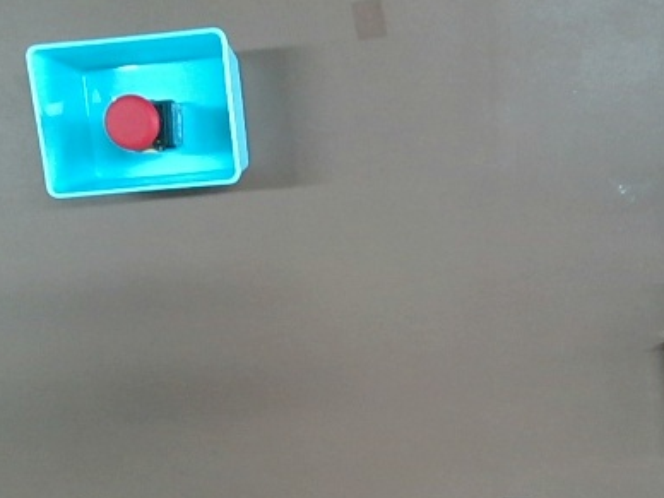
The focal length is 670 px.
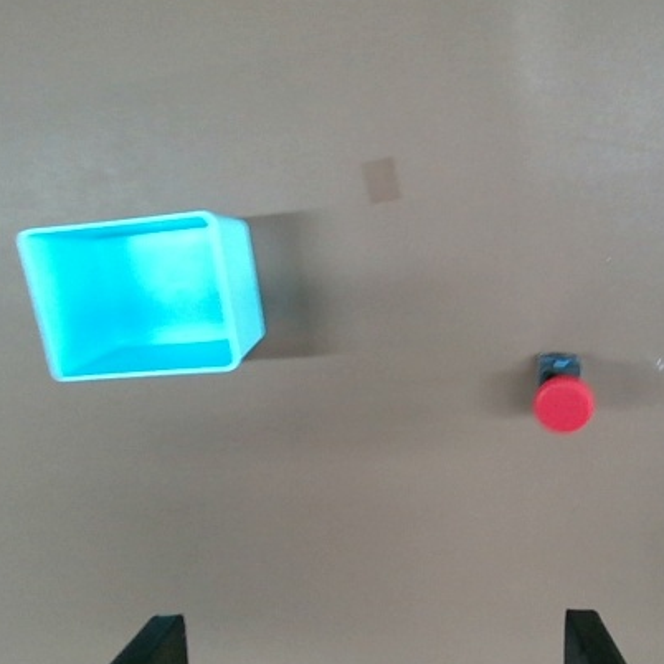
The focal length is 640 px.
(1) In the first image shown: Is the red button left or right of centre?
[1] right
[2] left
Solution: [2]
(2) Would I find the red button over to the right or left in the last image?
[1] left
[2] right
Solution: [2]
